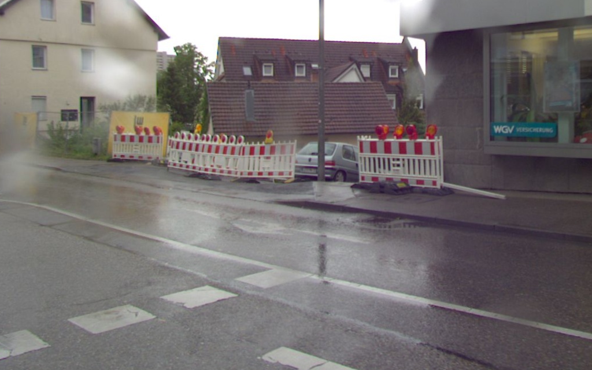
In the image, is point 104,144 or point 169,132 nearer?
point 169,132

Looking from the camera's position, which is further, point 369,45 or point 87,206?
point 369,45

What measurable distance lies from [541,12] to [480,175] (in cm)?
331

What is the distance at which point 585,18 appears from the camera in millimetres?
9171

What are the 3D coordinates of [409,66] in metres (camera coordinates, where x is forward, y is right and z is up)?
(45.06, 9.14, 9.23)

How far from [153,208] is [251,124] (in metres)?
11.2

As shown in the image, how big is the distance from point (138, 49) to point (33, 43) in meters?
6.35

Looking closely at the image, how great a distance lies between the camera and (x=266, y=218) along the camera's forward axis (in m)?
16.1

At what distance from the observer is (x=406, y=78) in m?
45.2

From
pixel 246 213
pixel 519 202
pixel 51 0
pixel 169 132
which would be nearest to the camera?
pixel 519 202

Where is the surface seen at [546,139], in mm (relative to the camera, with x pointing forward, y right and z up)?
(10423, 4694, 814)

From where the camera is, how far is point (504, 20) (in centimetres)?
995

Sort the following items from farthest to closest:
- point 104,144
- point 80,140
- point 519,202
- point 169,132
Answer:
point 80,140, point 104,144, point 169,132, point 519,202

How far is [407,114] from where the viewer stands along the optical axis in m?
45.6

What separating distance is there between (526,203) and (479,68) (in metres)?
2.79

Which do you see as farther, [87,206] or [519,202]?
[87,206]

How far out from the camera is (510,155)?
10.4 m

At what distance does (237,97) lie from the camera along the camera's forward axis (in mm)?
33638

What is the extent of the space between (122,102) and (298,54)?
1870cm

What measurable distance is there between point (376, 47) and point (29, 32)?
31197 mm

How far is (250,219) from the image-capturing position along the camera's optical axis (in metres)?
16.5

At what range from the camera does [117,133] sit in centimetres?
2456

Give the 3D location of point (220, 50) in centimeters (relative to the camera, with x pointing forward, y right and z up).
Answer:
(5124, -667, 1171)
